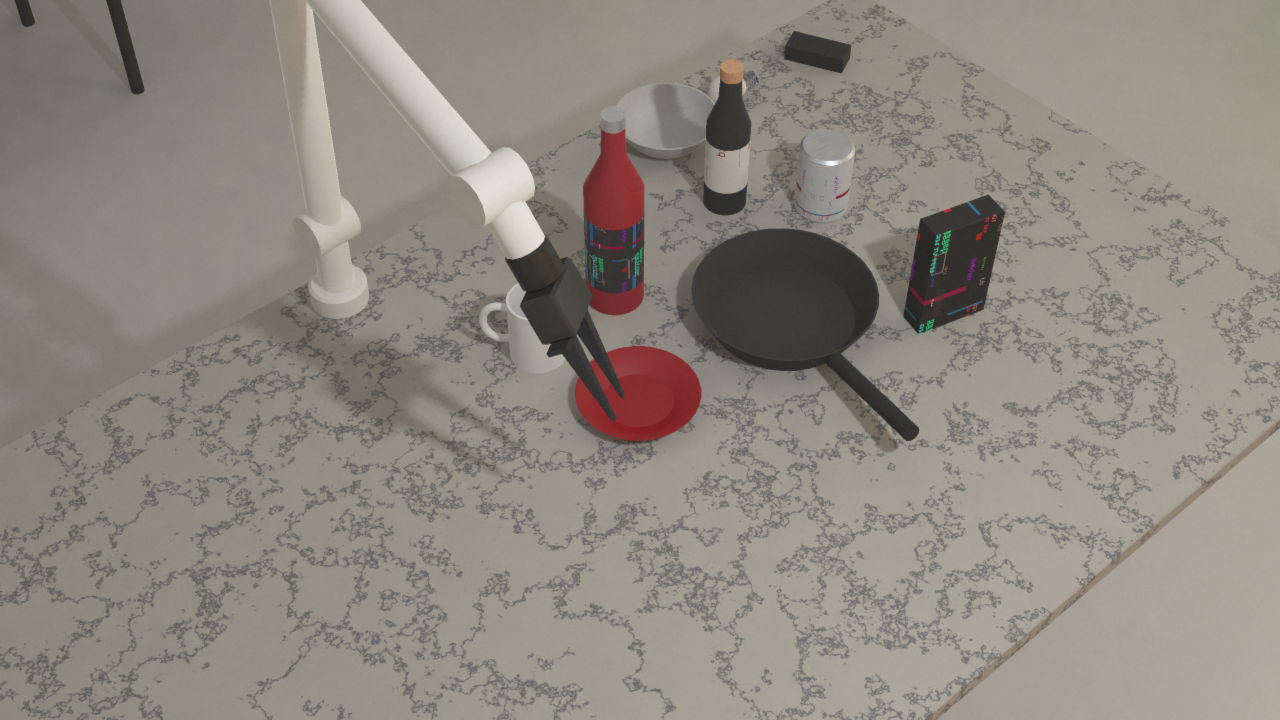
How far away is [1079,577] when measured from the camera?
1878 millimetres

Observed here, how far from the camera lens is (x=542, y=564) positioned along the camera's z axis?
1.887 m

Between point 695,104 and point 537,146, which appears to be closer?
point 695,104

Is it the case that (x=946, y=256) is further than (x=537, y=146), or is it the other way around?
(x=537, y=146)

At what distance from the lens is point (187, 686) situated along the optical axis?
1777 millimetres

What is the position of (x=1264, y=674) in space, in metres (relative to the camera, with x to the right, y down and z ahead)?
(0.971, 0.489, 2.583)

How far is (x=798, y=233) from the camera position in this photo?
220.1 centimetres

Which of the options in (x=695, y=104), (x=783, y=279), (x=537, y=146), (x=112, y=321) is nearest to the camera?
(x=783, y=279)

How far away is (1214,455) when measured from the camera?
200.0 cm

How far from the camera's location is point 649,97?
7.913ft

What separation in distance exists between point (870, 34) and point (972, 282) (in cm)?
61.7

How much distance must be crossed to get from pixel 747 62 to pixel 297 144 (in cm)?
82.4

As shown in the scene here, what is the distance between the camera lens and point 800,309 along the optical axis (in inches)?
85.00

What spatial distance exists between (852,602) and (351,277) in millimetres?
767

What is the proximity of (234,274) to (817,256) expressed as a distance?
1.406 metres

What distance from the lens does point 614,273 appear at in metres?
2.100

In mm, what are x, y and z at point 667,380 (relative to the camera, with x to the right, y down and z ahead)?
(34, 26, 2071)
